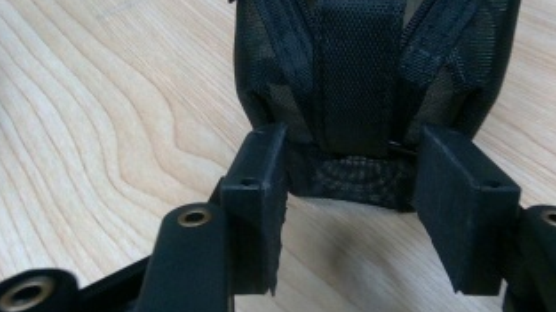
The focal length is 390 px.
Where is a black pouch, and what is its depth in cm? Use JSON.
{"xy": [375, 18], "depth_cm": 6.8}
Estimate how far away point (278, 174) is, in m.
0.083
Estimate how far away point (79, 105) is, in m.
0.186
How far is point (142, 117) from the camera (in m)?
0.178
